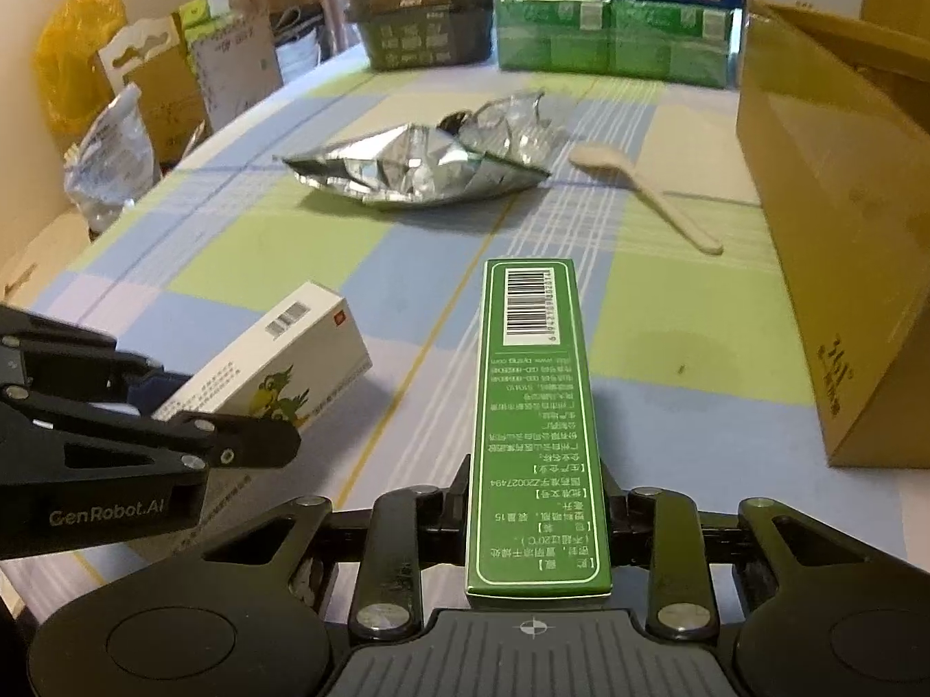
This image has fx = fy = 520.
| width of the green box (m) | 0.026 |
